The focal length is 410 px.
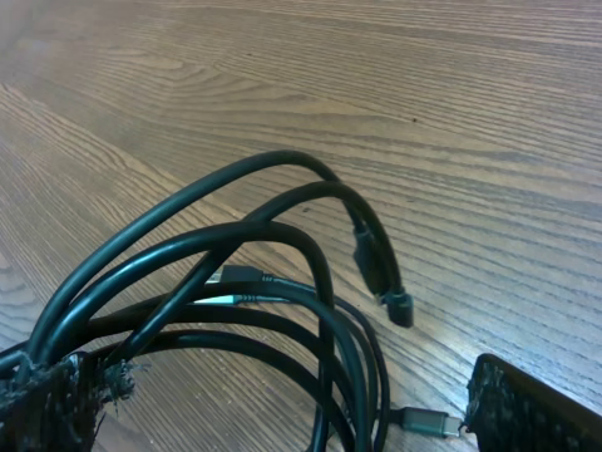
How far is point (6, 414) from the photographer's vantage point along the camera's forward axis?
0.062 m

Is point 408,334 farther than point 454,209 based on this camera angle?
No

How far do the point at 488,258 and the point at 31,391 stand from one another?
0.229 m

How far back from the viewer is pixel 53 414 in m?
0.072

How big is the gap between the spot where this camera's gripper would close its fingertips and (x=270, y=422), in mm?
169

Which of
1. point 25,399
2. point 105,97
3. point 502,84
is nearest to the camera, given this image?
point 25,399

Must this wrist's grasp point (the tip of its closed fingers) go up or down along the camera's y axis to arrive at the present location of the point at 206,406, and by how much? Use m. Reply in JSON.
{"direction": "down", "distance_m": 0.082}

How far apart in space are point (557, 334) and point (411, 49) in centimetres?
23.9

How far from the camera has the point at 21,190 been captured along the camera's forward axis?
0.469 m

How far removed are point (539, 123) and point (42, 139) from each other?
1.774 ft

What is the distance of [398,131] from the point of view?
11.93 inches

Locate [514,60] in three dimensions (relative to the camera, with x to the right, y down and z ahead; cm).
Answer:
(15.3, -11.8, 29.2)

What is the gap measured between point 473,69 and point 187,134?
0.257 meters

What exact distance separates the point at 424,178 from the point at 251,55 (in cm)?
24.0

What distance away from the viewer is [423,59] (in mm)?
326

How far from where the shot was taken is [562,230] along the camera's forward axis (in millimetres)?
230

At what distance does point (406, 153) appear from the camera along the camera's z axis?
291mm

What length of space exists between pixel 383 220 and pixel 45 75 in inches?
22.91

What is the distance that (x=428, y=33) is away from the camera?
0.336 m

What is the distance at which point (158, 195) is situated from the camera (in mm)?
371

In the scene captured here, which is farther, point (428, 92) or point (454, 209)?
point (428, 92)

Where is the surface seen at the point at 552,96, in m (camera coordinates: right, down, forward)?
(0.165, -0.085, 0.269)

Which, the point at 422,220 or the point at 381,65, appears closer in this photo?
the point at 422,220

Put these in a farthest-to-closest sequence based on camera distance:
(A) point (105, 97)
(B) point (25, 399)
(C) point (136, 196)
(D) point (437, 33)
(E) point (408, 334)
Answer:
(A) point (105, 97), (C) point (136, 196), (D) point (437, 33), (E) point (408, 334), (B) point (25, 399)

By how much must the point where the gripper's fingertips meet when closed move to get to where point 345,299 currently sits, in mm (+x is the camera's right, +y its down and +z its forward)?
(31, 12, 164)

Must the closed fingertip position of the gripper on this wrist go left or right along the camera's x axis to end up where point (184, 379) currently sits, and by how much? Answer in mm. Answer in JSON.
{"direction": "left", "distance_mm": 76}

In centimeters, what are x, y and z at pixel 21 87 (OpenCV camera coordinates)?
(-42.7, -21.2, 60.5)
